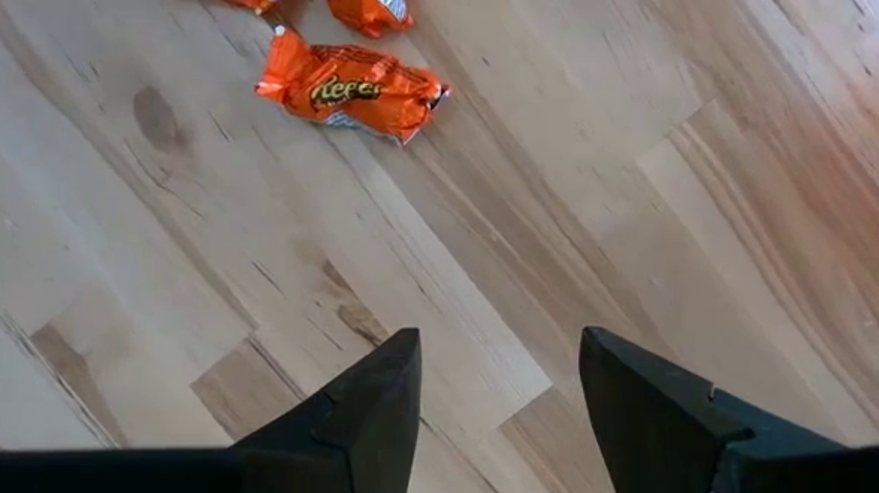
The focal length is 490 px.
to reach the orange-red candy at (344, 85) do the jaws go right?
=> No
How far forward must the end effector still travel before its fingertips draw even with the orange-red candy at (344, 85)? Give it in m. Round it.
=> Approximately 0.11 meters.
